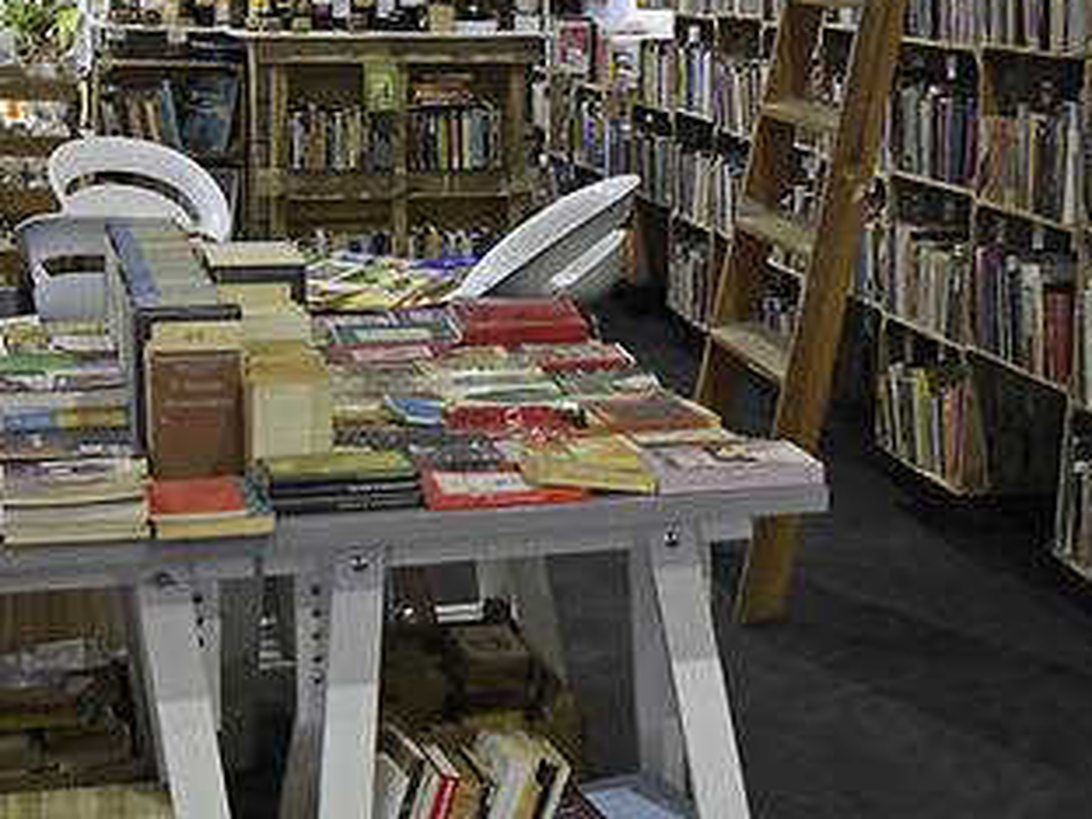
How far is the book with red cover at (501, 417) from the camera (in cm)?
338.4
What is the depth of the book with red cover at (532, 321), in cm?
403.1
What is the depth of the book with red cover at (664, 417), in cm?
345.7
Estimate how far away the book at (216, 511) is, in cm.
284.2
